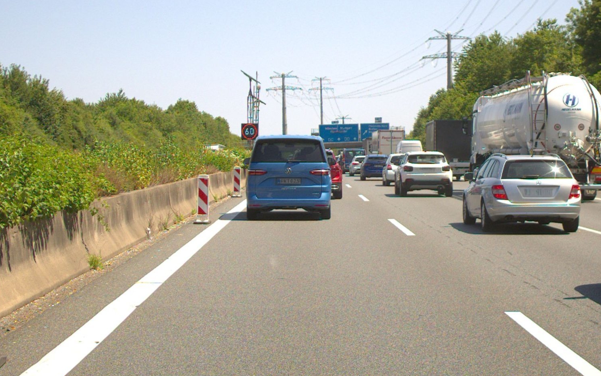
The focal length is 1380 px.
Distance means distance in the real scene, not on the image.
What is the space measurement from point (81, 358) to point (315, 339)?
2052 millimetres

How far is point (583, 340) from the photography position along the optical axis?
1121 cm

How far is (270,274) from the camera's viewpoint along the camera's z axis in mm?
17048

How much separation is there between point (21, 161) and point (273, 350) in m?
4.52

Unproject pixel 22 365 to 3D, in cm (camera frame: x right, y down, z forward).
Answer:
(-196, 124, 974)

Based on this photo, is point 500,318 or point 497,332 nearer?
point 497,332

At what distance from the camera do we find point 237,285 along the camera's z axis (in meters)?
15.4

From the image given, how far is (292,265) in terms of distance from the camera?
1818 centimetres

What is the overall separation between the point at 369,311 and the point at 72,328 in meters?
2.86

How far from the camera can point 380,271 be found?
1744 cm

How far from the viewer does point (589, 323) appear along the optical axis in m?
12.1

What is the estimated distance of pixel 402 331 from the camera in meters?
11.6

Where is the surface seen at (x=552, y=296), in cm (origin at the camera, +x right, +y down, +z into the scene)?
(264, 114, 1449)

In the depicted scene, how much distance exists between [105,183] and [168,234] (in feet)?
14.9

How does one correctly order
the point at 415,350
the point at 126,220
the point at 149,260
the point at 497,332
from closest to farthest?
1. the point at 415,350
2. the point at 497,332
3. the point at 149,260
4. the point at 126,220

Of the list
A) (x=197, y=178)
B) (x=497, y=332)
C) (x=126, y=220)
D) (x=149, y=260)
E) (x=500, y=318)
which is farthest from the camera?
(x=197, y=178)

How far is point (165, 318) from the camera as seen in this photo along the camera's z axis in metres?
12.6

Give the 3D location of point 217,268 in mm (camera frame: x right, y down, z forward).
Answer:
(-1075, 1029, 17774)

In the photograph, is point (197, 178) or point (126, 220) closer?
point (126, 220)

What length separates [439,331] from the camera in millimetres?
11673

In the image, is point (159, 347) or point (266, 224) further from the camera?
point (266, 224)

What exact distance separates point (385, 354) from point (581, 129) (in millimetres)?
30442

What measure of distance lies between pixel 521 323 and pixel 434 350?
2.04 meters
